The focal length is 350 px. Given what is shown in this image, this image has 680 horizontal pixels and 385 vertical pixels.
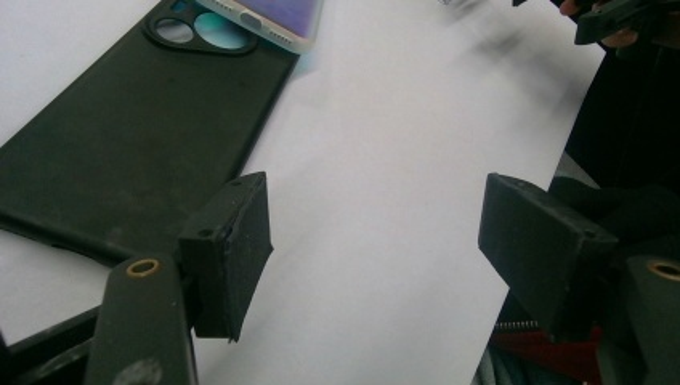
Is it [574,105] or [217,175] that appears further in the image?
[574,105]

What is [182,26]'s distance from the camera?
0.603 feet

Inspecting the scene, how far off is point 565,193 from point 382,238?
0.589 ft

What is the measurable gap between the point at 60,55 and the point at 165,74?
4.7cm

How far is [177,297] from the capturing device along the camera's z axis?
0.059 m

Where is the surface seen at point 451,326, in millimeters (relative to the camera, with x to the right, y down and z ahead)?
(57, 68, 177)

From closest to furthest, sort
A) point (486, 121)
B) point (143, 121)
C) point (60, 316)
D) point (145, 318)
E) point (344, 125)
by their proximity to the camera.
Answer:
point (145, 318)
point (60, 316)
point (143, 121)
point (344, 125)
point (486, 121)

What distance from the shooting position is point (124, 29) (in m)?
0.178

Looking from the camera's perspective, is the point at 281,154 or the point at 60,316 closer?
the point at 60,316

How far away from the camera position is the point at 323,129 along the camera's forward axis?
20.3 cm

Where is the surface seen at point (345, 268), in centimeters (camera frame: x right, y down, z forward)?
(0.3, 3.7, 16.8)

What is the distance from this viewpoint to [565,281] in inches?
2.90

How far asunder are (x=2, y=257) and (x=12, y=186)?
24 millimetres

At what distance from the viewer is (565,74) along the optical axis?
38.2 centimetres

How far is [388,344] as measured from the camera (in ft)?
0.524

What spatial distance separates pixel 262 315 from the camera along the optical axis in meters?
0.143

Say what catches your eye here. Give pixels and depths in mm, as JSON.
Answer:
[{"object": "black phone case", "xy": [121, 137], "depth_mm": 141}]

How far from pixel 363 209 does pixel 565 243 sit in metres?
0.120
